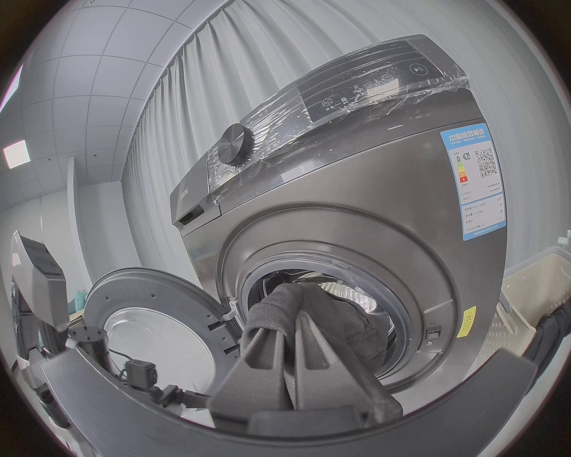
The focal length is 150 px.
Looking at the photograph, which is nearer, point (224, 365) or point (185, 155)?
point (224, 365)

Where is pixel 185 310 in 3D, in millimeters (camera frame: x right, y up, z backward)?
(-217, -177, -271)

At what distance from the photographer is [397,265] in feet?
0.490

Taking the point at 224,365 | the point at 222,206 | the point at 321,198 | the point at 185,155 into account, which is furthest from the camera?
the point at 185,155

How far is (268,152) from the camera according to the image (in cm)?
17.2

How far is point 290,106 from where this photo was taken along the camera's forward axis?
15.2 centimetres

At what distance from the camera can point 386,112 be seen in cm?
10.8

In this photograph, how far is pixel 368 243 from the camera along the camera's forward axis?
0.527 feet

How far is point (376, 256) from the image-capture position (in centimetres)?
16.1

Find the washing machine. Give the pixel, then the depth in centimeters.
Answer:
[357,179], 14.3 centimeters

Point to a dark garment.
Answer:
[269,312]

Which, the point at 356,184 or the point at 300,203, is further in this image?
the point at 300,203

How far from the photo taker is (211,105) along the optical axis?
85.2 cm

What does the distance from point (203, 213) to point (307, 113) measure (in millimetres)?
249

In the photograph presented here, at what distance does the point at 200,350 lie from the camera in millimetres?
271

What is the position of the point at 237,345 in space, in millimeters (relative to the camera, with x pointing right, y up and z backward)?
(-117, -286, -310)

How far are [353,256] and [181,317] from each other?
0.359 meters

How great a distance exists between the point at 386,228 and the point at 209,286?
394 millimetres

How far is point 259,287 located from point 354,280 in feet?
0.741
